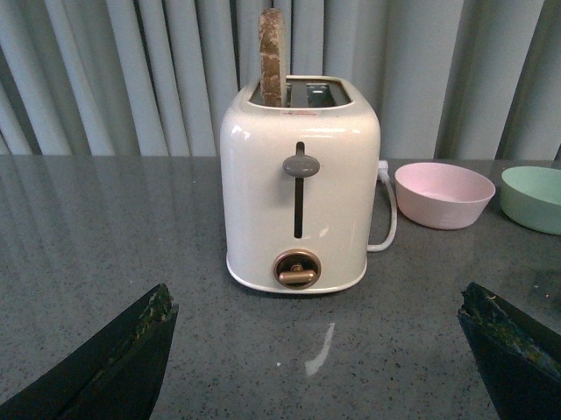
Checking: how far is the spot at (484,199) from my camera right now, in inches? ~16.2 in
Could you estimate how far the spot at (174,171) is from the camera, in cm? ~56.9 cm
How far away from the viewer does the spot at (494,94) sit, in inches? ~21.9 in
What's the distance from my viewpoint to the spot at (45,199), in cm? ~48.7 cm
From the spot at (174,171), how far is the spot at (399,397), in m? ~0.463 m
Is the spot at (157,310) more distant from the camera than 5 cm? yep
